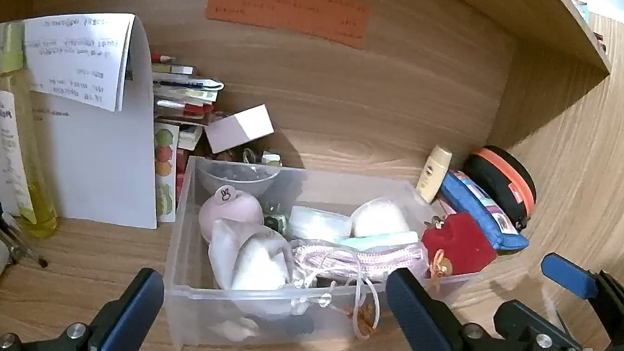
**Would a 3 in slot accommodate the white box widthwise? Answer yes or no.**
yes

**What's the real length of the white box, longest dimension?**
close to 2.8 in

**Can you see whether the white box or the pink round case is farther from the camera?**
Looks like the white box.

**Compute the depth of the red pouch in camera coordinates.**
Roughly 8.5 in from the viewpoint.

